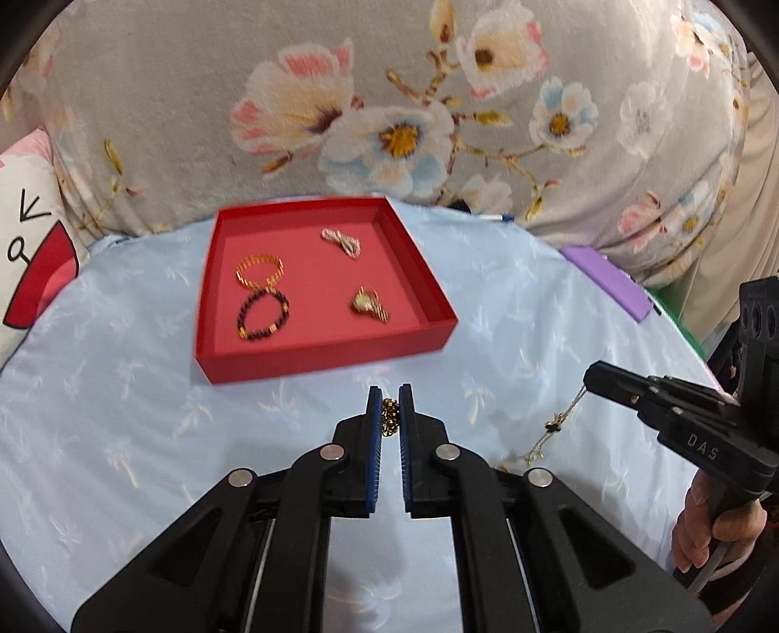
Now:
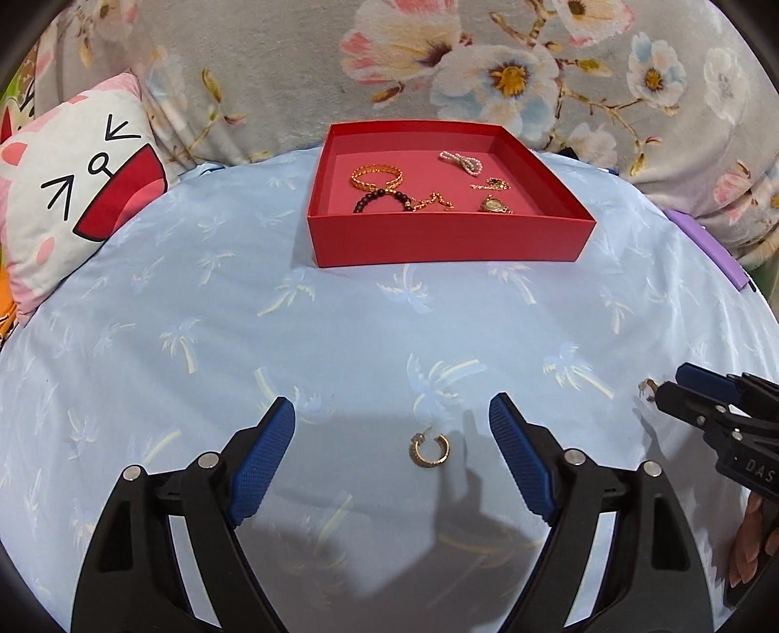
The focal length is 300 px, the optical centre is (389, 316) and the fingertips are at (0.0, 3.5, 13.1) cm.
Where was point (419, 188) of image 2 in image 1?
[298, 283]
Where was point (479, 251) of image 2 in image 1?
[344, 362]
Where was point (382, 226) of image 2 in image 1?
[255, 359]
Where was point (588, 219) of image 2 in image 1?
[449, 319]
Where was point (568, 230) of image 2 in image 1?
[427, 334]
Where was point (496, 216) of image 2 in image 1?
[353, 340]
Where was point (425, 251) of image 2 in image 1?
[296, 368]
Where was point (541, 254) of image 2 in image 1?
[406, 351]
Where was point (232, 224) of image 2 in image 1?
[138, 329]
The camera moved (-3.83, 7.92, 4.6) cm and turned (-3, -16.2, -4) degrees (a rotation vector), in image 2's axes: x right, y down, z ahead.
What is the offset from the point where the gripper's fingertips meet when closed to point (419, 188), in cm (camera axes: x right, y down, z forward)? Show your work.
Match in image 1: (298, 283)
Lens distortion: too large to triangulate
Estimated depth ≈ 30.9 cm
Right of the camera ≈ 3.3 cm
Down from the camera ≈ -14.1 cm
From the fingertips = (right, down, depth) - fingertips = (3.3, -14.1, 30.9) - (0.0, 3.5, 13.1) = (3.3, -17.6, 17.8) cm
Between the fingers? no
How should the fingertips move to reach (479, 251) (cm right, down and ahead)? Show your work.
Match in image 1: (344, 362)
Lens distortion: small
With the camera's turn undone = (344, 362) rotated by (3, 16.2, 4) degrees = (427, 346)
Disparity in y = 346 - 251 = 95 px
Pixels from centre = 346 - 316 = 30 px
Depth = (focal length · move down - pixels from centre · move ahead) / disparity = (300 · 7.92 - 30 · 4.6) / 95 = (2376 - 138) / 95 = 2238 / 95 = 23.6 cm
Right of the camera ≈ 7.4 cm
Down from the camera ≈ -5.3 cm
From the fingertips = (right, down, depth) - fingertips = (7.4, -5.3, 23.6) - (0.0, 3.5, 13.1) = (7.4, -8.8, 10.5) cm
Between the fingers? no
